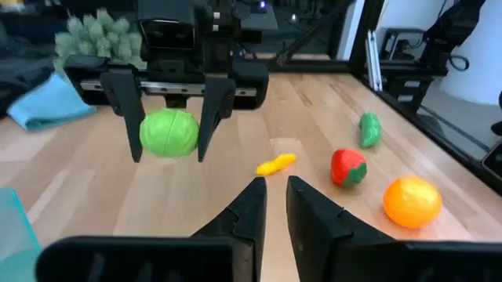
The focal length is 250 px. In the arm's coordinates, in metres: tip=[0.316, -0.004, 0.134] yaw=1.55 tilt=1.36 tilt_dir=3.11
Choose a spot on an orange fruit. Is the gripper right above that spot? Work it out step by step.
Orange fruit: at (412, 197)
Going straight down, the gripper lands: below the picture
Error right in the picture ≈ 0.158 m
Error up in the picture ≈ 0.107 m
Picture right, in the arm's axes = (cos(yaw), sin(yaw)) = (cos(1.55), sin(1.55)) = (0.021, 1.000)
Picture up, in the arm's axes = (-sin(yaw), cos(yaw)) = (-1.000, 0.021)
Move = error right × picture right + error up × picture up = 0.158 × (0.021, 1.000) + 0.107 × (-1.000, 0.021) = (-0.104, 0.160) m
New position = tip + move = (0.316, -0.004) + (-0.104, 0.160) = (0.212, 0.156) m
Length of the move = √((-0.104)² + 0.160²) = 0.191 m
Lined up (within 0.02 m)? 0.191 ≥ 0.02, so no
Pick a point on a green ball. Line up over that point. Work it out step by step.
Green ball: at (169, 126)
Going straight down, the gripper lands: below the picture
Error right in the picture ≈ -0.079 m
Error up in the picture ≈ 0.105 m
Picture right, in the arm's axes = (cos(yaw), sin(yaw)) = (cos(1.55), sin(1.55)) = (0.021, 1.000)
Picture up, in the arm's axes = (-sin(yaw), cos(yaw)) = (-1.000, 0.021)
Move = error right × picture right + error up × picture up = -0.079 × (0.021, 1.000) + 0.105 × (-1.000, 0.021) = (-0.107, -0.077) m
New position = tip + move = (0.316, -0.004) + (-0.107, -0.077) = (0.209, -0.081) m
Length of the move = √((-0.107)² + (-0.077)²) = 0.132 m
Lined up to begin with (within 0.02 m)? 0.132 ≥ 0.02, so no
